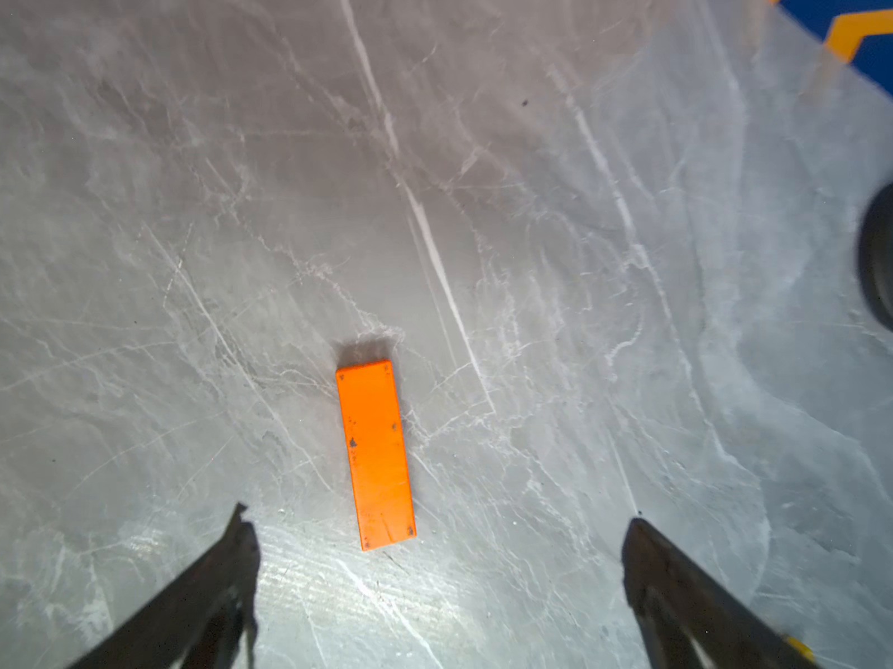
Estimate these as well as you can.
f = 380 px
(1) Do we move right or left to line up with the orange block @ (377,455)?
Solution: left
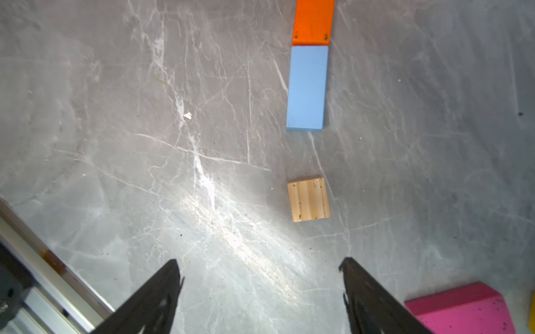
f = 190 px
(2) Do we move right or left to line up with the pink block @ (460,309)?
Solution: right
